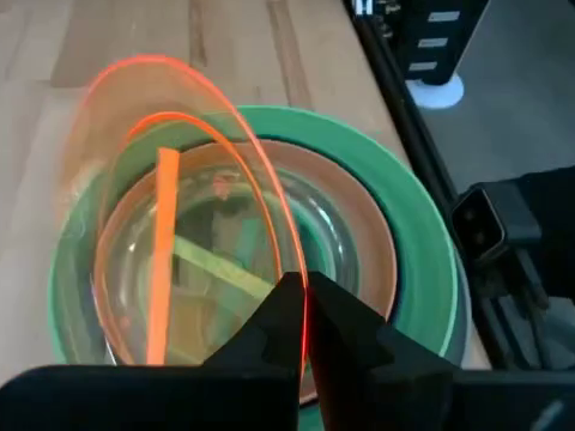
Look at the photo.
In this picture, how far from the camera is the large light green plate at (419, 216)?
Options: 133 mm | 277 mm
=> 277 mm
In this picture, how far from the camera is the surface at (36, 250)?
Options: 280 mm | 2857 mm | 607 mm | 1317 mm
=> 280 mm
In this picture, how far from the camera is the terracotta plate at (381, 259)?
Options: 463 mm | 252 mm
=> 252 mm
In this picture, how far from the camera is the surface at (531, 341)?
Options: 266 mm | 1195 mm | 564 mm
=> 266 mm
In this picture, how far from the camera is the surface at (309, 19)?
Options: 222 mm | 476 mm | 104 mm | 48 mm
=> 476 mm
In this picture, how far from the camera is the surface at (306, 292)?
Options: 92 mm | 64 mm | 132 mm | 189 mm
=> 92 mm
